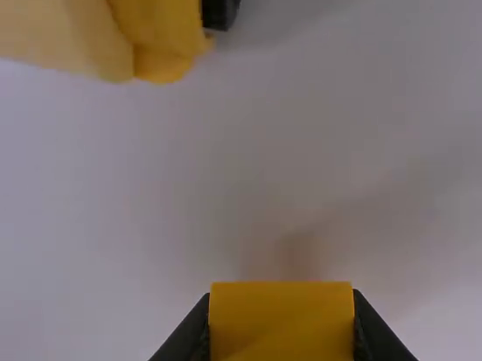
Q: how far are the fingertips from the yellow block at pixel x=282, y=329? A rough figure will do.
23 mm

